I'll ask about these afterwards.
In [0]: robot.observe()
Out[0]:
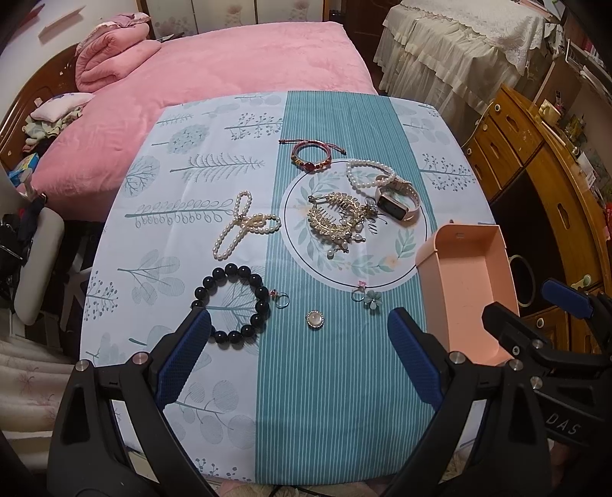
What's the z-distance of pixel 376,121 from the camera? 39.5 cm
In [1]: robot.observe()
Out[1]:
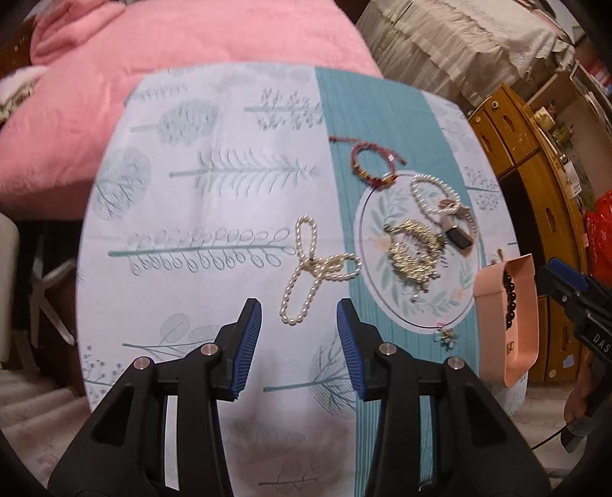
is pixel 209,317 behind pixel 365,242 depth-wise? no
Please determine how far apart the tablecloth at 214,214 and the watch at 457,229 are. 27.5 cm
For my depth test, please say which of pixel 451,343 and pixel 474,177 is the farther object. pixel 474,177
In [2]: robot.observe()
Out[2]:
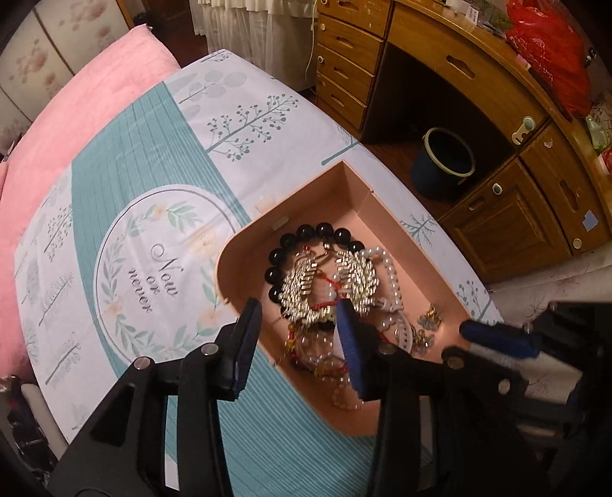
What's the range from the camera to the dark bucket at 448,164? 76.2 cm
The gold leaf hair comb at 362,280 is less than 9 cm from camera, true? no
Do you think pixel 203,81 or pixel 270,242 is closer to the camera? pixel 270,242
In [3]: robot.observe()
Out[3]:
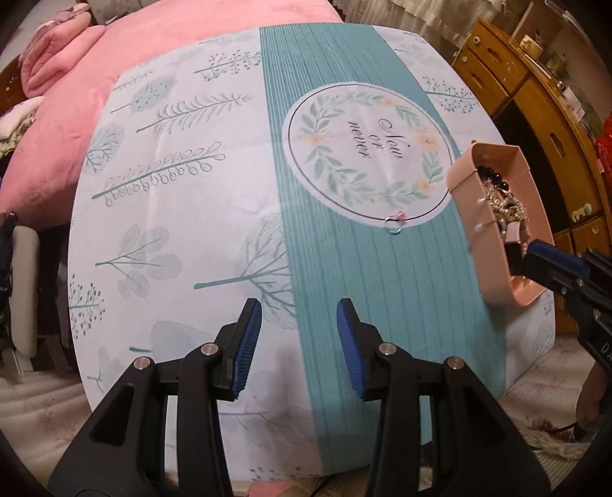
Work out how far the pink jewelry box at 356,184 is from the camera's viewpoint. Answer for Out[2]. 17.9 cm
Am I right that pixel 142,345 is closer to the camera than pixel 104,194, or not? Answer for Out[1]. yes
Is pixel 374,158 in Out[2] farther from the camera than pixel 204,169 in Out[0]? no
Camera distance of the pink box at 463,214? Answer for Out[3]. 20.6 cm
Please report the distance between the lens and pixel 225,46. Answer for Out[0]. 98.1 cm
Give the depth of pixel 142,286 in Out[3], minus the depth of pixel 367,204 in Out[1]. -6.2 cm
